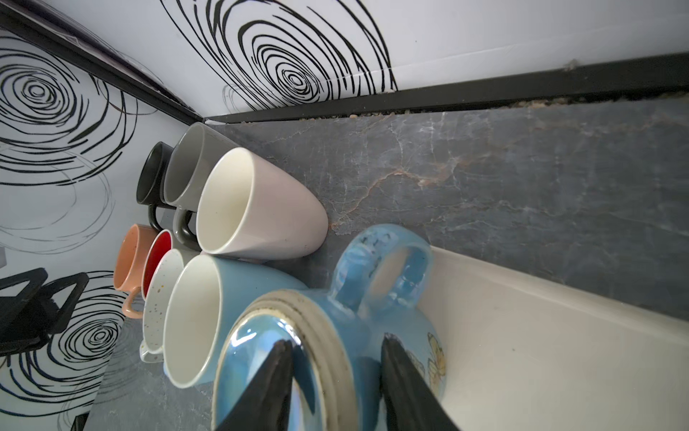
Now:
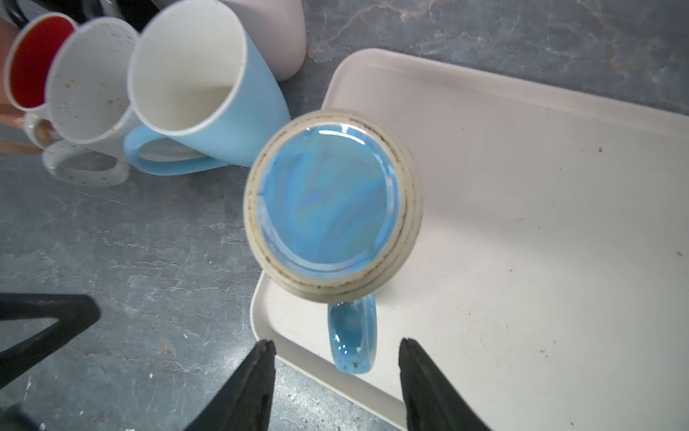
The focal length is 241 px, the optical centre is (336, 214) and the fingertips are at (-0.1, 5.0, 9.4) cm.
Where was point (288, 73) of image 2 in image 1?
[309, 251]
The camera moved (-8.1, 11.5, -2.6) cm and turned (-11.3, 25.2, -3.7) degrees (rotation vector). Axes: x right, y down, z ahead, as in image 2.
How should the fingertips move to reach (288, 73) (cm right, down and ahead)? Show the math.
Same point in image 1: (309, 251)
Lens distortion: small, but non-square pixels can throw off triangulation
Estimated depth ≈ 23.6 cm
Right of the camera ≈ -4.8 cm
Down from the camera ≈ -12.9 cm
From the fingertips = (right, down, depth) − fingertips = (-4.8, -12.9, 23.6) − (-0.1, 5.0, 9.4) = (-4.7, -17.9, 14.2) cm
Would closing now pinch that exact spot? no
